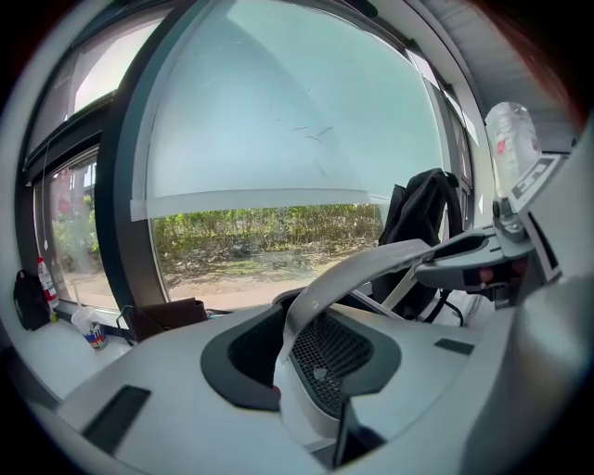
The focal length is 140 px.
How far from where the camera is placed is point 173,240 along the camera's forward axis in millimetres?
980

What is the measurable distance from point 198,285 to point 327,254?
3.663 ft

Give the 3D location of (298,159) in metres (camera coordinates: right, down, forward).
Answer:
(0.000, -0.213, 0.361)

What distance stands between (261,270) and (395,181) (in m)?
1.060

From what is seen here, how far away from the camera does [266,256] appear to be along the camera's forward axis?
1149 mm

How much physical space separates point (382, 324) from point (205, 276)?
4.077ft

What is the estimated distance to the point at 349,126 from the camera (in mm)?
397

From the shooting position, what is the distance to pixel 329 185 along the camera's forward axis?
0.405 meters

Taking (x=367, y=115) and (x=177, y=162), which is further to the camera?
(x=367, y=115)

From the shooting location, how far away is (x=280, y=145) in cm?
34.0

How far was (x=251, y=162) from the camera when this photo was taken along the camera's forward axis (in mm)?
324

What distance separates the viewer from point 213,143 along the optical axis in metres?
0.285

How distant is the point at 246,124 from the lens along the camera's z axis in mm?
301

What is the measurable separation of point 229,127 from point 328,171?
0.301 meters

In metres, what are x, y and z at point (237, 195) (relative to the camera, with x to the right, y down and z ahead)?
(-0.153, -0.101, 0.327)

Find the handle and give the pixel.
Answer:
[371,264]

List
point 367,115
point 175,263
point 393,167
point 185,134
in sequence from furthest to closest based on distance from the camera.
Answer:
point 175,263
point 393,167
point 367,115
point 185,134

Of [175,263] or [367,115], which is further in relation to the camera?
[175,263]
